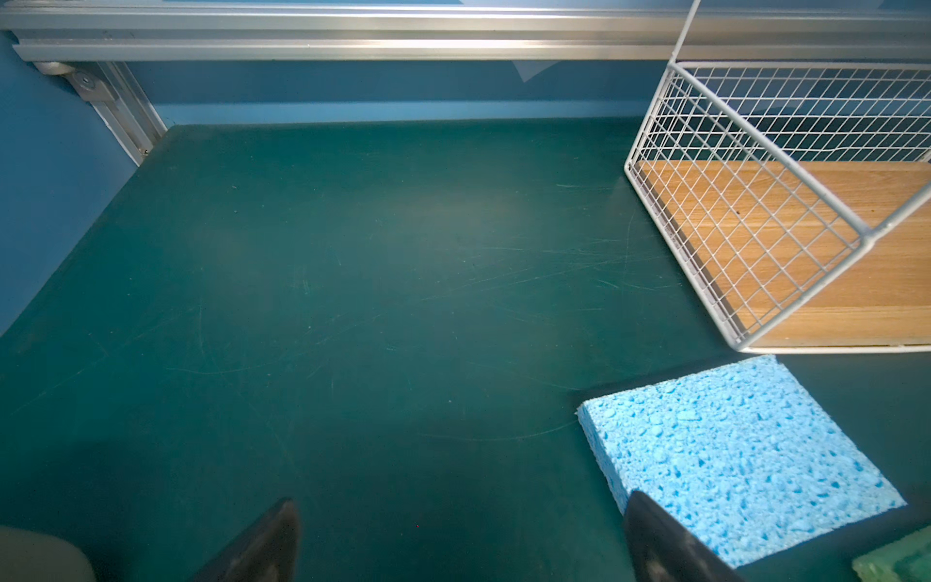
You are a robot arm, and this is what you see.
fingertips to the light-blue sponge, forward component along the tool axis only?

1.7 inches

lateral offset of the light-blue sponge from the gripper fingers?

4.9 inches right

